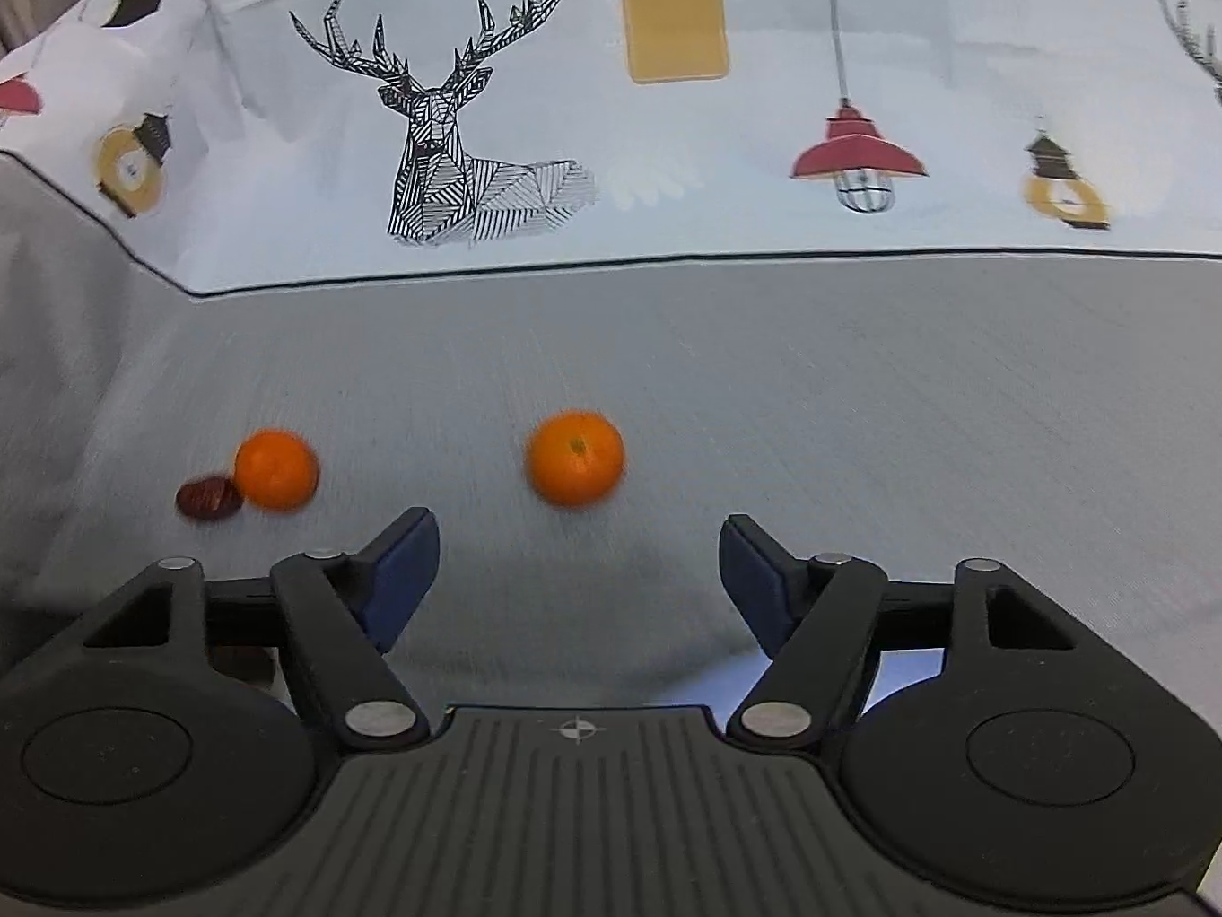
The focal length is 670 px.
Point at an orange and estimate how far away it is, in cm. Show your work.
Position in the image: (573, 452)
Edges: (526, 458), (624, 458)
Size in the image = 624 − 526 = 98 px
True size ≈ 3.9 cm
Depth = focal length × true size ÷ size in the image = 670 × 3.9 ÷ 98 = 26.7 cm
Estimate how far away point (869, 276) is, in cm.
31.5
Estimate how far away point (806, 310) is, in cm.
30.9
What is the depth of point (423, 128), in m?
0.405
